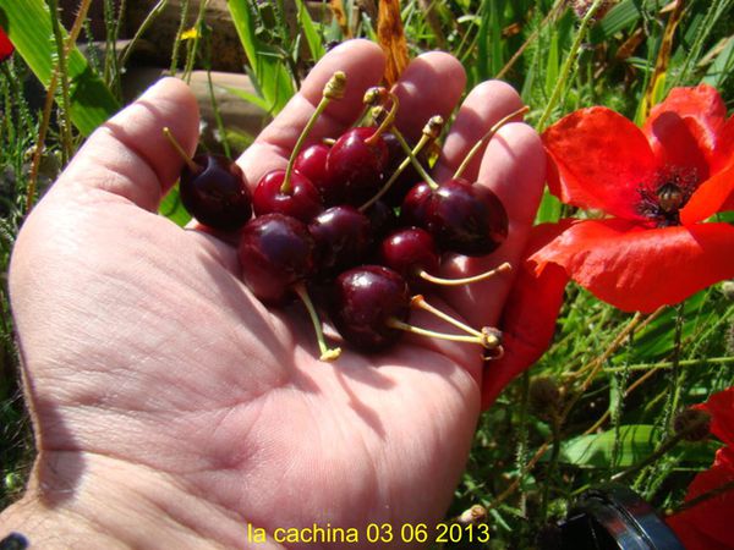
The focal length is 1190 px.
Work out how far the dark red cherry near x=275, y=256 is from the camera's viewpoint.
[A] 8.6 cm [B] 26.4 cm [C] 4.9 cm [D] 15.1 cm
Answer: [B]
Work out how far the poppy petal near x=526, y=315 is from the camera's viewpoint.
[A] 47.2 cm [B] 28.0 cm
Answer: [B]
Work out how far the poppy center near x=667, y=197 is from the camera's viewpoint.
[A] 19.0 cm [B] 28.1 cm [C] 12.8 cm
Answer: [B]
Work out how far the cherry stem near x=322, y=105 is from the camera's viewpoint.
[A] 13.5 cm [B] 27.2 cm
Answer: [B]
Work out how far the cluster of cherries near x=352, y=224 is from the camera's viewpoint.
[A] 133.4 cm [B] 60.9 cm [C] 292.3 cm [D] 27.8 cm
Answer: [D]
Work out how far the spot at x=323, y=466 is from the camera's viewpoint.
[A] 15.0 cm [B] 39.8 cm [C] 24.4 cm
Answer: [C]
